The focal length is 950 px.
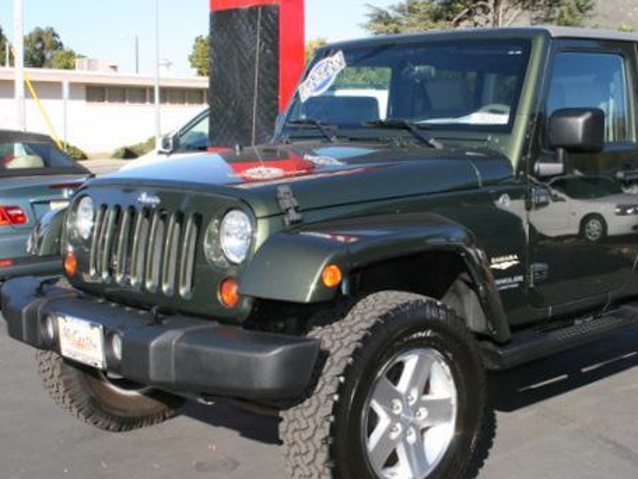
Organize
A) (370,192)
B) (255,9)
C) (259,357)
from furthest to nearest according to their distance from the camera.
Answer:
(255,9)
(370,192)
(259,357)

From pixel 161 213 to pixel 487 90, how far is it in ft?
5.64

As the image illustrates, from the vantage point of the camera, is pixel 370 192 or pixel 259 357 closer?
pixel 259 357

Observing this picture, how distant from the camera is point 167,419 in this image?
5080 millimetres

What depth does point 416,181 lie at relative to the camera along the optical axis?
3.99 metres

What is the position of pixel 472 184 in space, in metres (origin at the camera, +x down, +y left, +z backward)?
(-0.24, -0.67, -4.13)

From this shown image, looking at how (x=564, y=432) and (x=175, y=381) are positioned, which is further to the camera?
(x=564, y=432)

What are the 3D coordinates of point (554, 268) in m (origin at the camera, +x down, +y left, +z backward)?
(0.14, -1.13, -4.47)

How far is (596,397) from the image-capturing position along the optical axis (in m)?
5.37

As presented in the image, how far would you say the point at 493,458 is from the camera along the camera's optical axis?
4.38 metres

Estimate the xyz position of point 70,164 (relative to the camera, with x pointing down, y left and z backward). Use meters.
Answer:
(-0.66, 2.19, -8.49)

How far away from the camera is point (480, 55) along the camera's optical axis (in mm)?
4643

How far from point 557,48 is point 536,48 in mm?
141

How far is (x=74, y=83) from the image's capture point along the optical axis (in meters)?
37.1

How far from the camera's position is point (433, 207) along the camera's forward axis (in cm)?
397

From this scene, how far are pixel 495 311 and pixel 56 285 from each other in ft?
6.59

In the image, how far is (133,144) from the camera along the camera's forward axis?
126 ft

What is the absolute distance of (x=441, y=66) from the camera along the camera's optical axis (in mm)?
4757

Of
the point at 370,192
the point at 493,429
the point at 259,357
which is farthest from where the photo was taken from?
the point at 493,429

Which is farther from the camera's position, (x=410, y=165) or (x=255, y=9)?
(x=255, y=9)

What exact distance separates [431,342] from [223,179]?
1.05m

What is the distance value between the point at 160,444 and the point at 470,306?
174 cm

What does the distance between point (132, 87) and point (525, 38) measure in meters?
37.1
